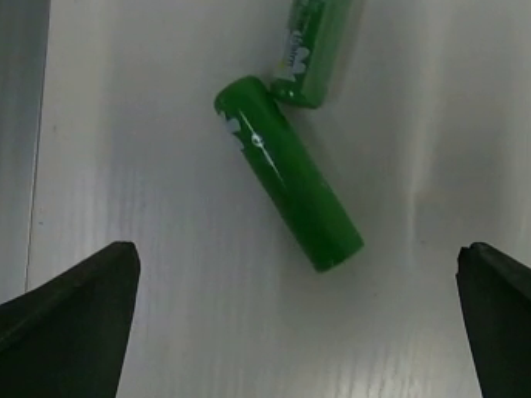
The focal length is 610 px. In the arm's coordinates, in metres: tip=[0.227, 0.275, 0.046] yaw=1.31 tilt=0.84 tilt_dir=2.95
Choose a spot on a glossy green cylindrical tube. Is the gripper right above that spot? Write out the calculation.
Glossy green cylindrical tube: at (281, 162)
Going straight down, the gripper lands at: (308, 238)
Offset right in the picture ≈ -0.009 m
Offset up in the picture ≈ 0.025 m
Picture right, in the arm's axes = (cos(yaw), sin(yaw)) = (cos(1.31), sin(1.31)) = (0.258, 0.966)
Picture up, in the arm's axes = (-sin(yaw), cos(yaw)) = (-0.966, 0.258)
Move = offset right × picture right + offset up × picture up = -0.009 × (0.258, 0.966) + 0.025 × (-0.966, 0.258) = (-0.026, -0.002) m
Target = tip + move = (0.227, 0.275) + (-0.026, -0.002) = (0.201, 0.273) m
Length of the move = √((-0.026)² + (-0.002)²) = 0.026 m
Lined up (within 0.02 m)? 0.026 ≥ 0.02, so no
